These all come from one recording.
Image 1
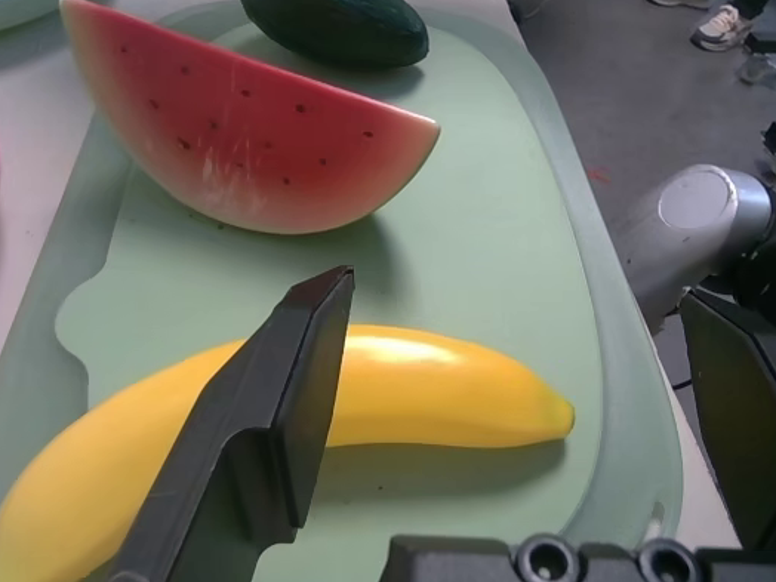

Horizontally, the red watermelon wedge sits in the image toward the left.
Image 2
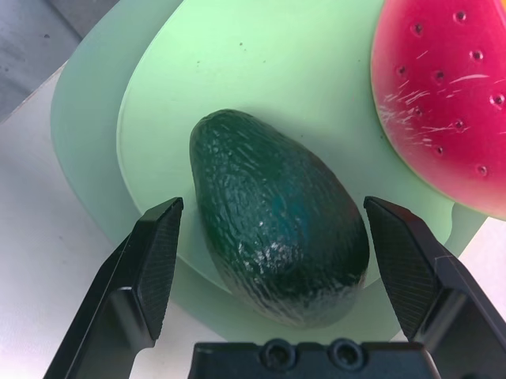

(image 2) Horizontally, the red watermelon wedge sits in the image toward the right.
